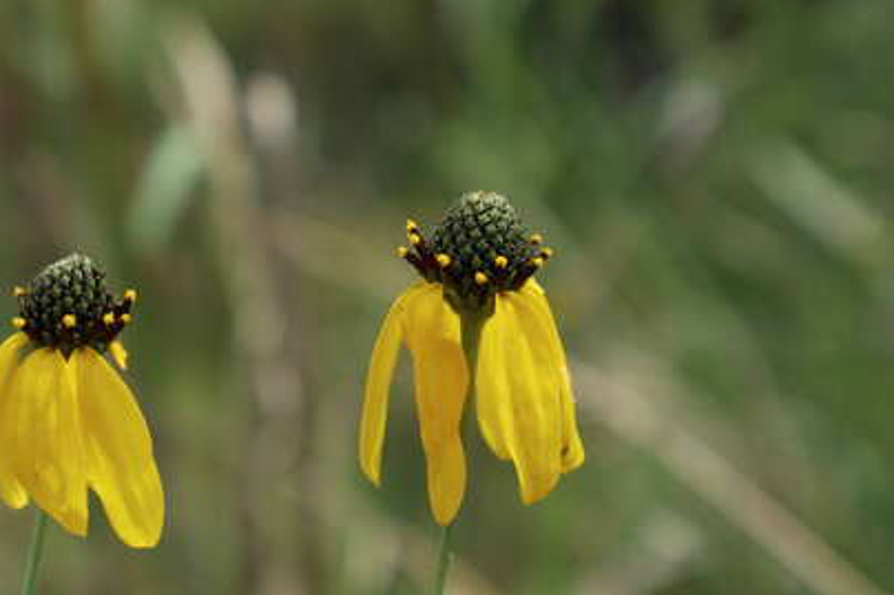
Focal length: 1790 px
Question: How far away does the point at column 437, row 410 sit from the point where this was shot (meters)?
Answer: 0.193

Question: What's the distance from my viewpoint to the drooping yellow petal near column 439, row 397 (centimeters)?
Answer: 19.3

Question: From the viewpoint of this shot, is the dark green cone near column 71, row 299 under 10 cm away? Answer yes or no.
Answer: No

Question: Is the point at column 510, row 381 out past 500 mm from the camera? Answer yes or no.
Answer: No

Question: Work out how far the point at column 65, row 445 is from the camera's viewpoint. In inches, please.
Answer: 7.5

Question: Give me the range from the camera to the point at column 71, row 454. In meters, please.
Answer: 0.189

